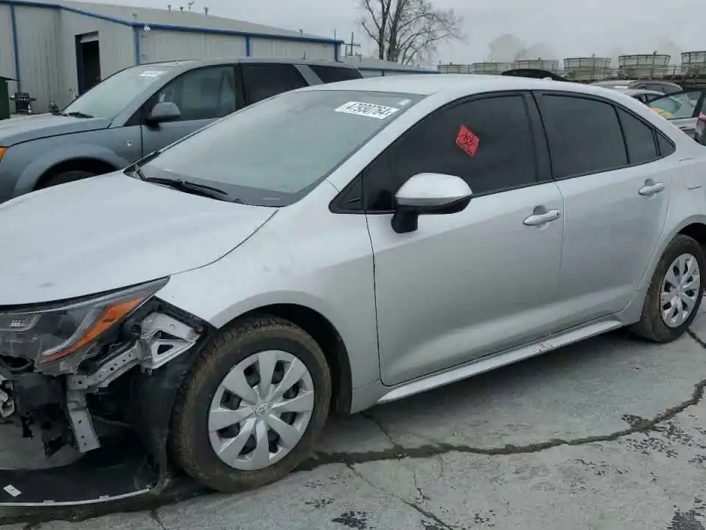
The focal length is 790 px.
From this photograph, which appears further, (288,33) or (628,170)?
(288,33)

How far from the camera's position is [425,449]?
3.60m

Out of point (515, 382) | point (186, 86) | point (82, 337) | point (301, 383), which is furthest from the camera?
point (186, 86)

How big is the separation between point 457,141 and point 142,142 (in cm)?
387

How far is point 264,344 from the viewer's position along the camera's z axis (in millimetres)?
3007

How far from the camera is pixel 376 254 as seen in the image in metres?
3.33

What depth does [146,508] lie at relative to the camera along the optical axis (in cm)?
302

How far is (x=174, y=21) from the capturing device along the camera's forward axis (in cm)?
3215

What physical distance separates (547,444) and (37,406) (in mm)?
2253

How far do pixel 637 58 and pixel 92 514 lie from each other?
4128cm

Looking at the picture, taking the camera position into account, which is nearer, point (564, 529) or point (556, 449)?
point (564, 529)

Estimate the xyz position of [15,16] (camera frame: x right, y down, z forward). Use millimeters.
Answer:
(-13848, -10159, 32312)

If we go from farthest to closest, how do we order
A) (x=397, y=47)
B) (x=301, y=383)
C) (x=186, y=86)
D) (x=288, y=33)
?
(x=397, y=47)
(x=288, y=33)
(x=186, y=86)
(x=301, y=383)

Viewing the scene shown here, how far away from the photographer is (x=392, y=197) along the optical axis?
11.4 ft

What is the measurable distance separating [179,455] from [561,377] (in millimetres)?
2440

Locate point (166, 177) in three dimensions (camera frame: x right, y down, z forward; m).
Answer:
(-0.91, -0.43, 3.85)

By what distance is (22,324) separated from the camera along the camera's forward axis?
2717 millimetres

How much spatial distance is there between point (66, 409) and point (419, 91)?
2210 mm

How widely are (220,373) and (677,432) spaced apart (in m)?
2.31

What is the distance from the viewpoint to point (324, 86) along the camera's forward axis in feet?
14.3

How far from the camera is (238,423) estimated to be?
3017mm

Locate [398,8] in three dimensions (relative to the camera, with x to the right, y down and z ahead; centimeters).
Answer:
(332, -1869, 5839)
